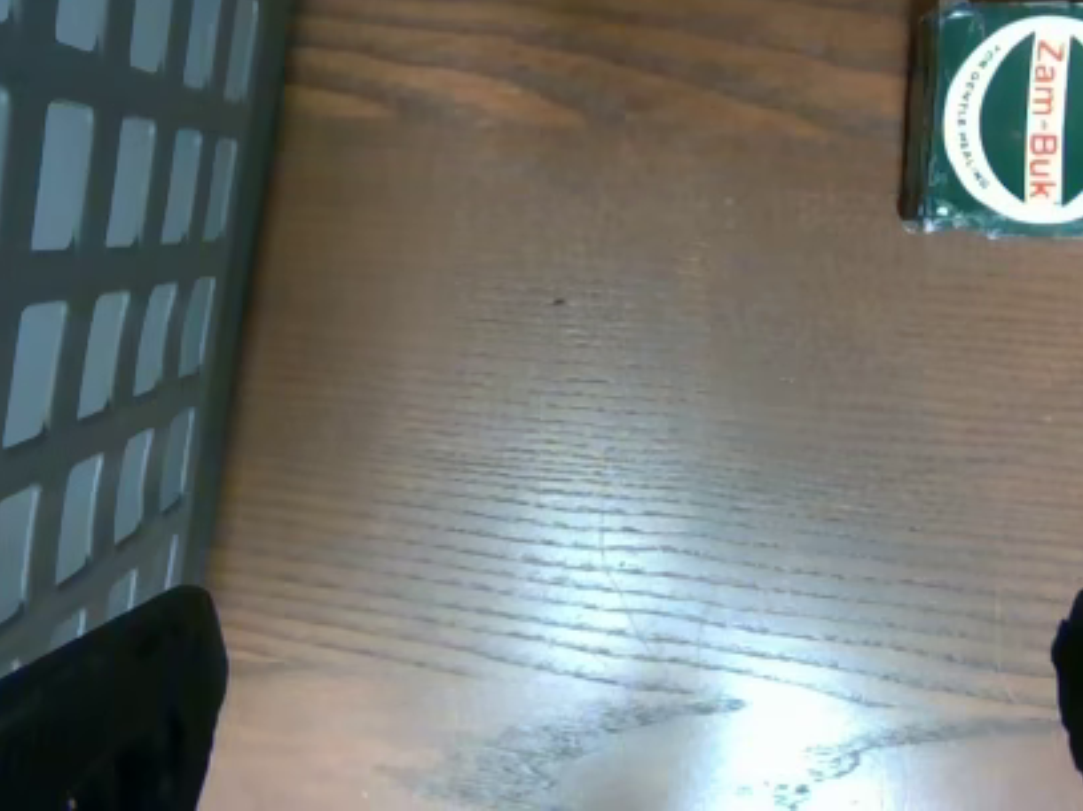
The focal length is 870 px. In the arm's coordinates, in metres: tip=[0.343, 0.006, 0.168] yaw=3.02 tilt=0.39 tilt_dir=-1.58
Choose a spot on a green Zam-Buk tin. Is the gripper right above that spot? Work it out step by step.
Green Zam-Buk tin: at (1039, 115)
Where the gripper would land: (654, 402)
Gap right in the image ~ 0.105 m
Gap up in the image ~ 0.084 m
Image right, in the arm's axes = (cos(yaw), sin(yaw)) = (cos(3.02), sin(3.02)) = (-0.993, 0.121)
Image up, in the arm's axes = (-sin(yaw), cos(yaw)) = (-0.121, -0.993)
Move = gap right * image right + gap up * image up = 0.105 * (-0.993, 0.121) + 0.084 * (-0.121, -0.993) = (-0.114, -0.071) m
Goal = tip + move = (0.343, 0.006) + (-0.114, -0.071) = (0.229, -0.065) m
Distance to move = sqrt((-0.114)**2 + (-0.071)**2) = 0.134 m
Lined up (within 0.02 m)? 0.134 >= 0.02, so no
